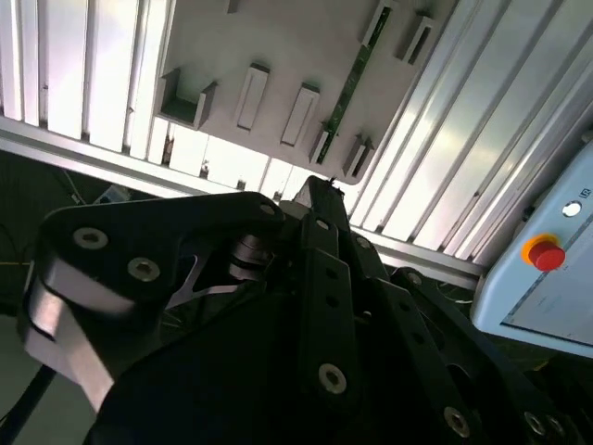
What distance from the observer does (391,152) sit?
0.366m

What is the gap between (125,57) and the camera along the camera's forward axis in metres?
0.321

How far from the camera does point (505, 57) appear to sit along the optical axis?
1.047 feet

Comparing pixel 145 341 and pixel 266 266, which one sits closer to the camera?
pixel 145 341

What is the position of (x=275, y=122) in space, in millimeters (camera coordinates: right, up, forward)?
(-18, 91, 341)

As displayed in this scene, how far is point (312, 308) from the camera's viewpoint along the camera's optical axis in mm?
77

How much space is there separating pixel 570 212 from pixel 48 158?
1.710ft

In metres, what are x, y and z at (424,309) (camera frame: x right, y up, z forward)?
(0.039, -0.027, 0.111)

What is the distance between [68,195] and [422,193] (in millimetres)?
1319

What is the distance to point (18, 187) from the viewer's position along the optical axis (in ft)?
4.266

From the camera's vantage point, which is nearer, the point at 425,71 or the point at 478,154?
the point at 425,71

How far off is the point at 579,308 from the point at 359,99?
1.179 ft

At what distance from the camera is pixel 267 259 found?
0.371 feet

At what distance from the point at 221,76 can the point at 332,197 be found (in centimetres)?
21.7

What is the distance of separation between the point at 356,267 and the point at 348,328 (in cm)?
3.9

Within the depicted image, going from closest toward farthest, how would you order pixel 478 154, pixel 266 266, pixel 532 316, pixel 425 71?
pixel 266 266
pixel 425 71
pixel 478 154
pixel 532 316

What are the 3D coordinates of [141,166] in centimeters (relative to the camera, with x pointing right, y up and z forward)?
(-15.7, 5.5, 37.4)

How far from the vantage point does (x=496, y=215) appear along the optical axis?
1.316ft

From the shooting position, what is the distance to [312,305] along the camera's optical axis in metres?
0.078

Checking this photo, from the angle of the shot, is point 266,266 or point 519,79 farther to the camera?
point 519,79

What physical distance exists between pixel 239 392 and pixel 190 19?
315 mm

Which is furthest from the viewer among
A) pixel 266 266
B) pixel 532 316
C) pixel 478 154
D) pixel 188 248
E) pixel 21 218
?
pixel 21 218

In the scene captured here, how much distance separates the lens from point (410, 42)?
0.290 metres
